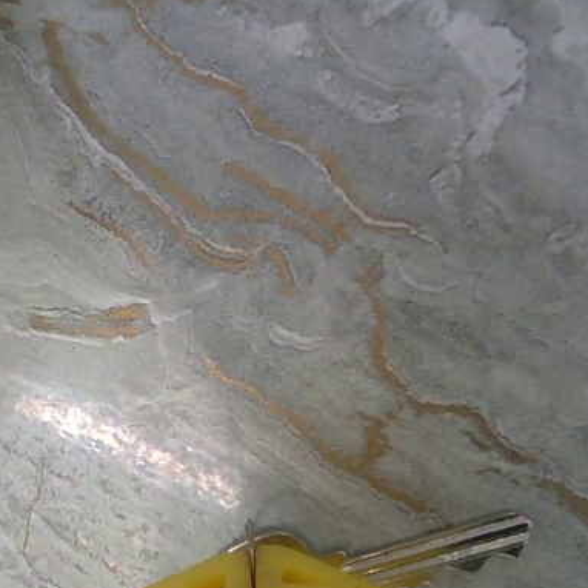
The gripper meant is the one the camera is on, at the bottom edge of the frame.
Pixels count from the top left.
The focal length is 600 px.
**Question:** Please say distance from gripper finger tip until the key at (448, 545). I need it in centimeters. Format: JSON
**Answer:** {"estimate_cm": 3.1}

